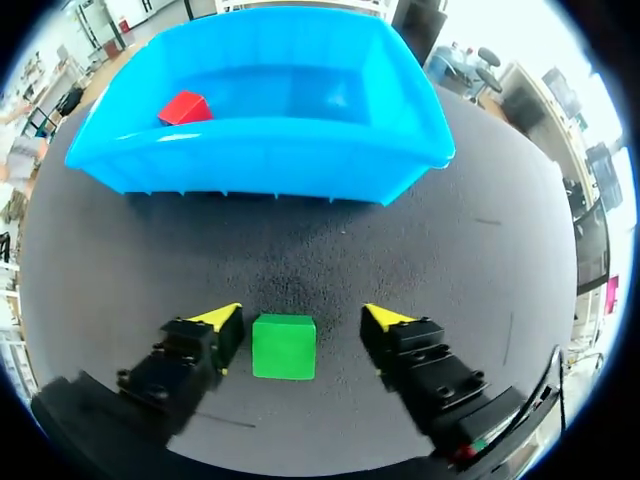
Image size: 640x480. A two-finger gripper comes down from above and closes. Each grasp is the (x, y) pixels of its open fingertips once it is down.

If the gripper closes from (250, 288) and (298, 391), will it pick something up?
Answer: Yes

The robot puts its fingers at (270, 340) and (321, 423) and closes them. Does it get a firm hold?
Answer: No

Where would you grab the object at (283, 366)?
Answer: [[239, 337], [331, 341]]

